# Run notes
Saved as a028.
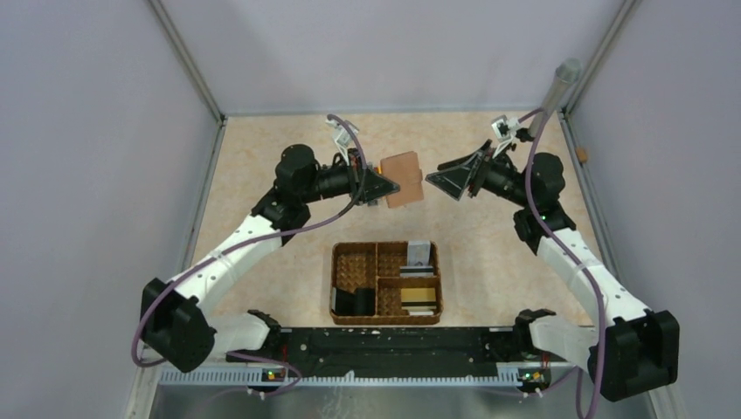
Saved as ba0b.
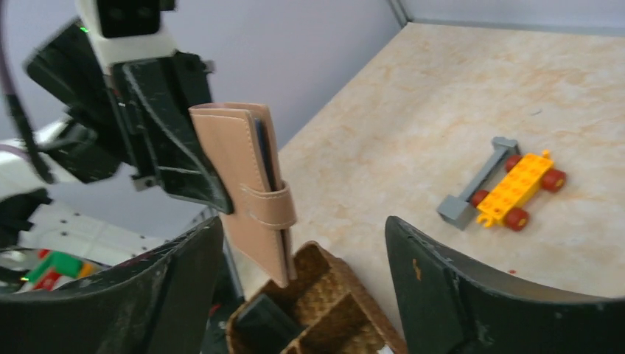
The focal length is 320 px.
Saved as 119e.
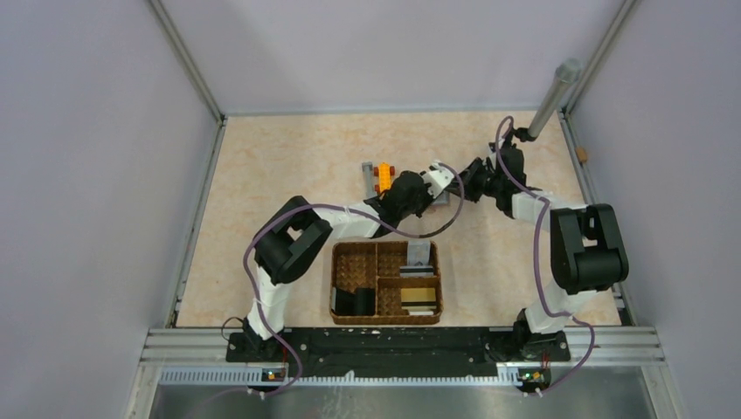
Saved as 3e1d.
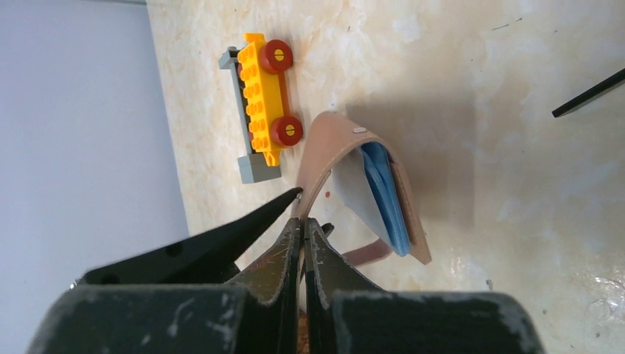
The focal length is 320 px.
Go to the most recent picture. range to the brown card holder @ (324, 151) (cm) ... 16.2
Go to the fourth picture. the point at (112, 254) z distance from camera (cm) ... 74.6
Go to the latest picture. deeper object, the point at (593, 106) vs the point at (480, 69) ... point at (480, 69)
